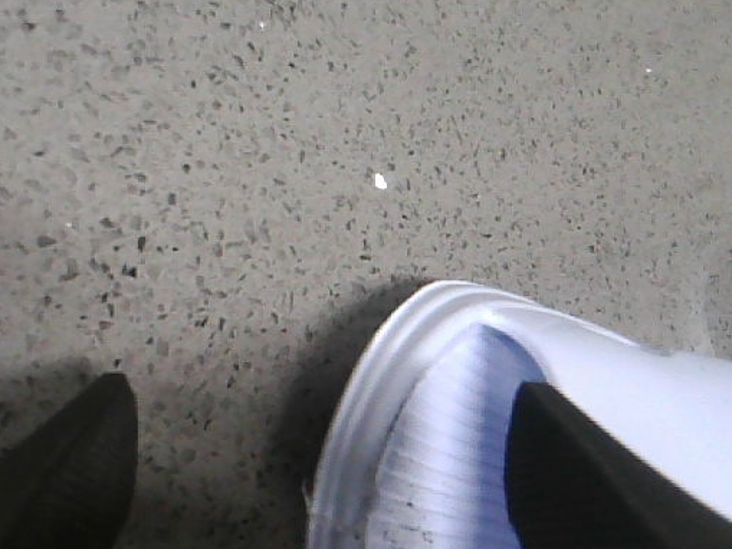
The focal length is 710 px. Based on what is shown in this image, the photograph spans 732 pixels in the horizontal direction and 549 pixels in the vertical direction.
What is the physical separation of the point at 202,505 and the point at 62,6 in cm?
10.5

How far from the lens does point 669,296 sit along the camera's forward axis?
0.895 ft

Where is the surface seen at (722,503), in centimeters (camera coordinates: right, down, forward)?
(8.2, 5.2, 17.3)

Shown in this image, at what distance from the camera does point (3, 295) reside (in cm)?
12.5

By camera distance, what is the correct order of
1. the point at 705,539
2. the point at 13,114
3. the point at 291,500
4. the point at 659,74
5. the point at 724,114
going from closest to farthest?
the point at 705,539, the point at 13,114, the point at 291,500, the point at 659,74, the point at 724,114

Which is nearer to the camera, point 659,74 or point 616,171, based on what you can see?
point 616,171

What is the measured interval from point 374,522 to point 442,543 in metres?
0.029

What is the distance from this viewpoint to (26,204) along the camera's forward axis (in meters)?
0.130

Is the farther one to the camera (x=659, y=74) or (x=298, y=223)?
(x=659, y=74)

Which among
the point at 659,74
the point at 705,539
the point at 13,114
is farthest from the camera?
the point at 659,74

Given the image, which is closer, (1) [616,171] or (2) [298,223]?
(2) [298,223]

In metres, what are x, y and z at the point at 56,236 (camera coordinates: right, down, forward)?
(-0.059, -0.007, 0.132)

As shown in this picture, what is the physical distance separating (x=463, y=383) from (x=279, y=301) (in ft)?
0.159

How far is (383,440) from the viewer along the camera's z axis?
138 millimetres

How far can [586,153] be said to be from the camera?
25.7 centimetres

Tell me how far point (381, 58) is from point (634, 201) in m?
0.125

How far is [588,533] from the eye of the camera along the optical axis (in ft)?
0.298

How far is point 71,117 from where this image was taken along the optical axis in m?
0.138

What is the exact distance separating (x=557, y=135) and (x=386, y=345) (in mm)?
132

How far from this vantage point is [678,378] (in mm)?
183

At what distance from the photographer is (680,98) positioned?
313mm

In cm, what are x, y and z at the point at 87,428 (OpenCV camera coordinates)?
(-3.5, 2.0, 9.0)
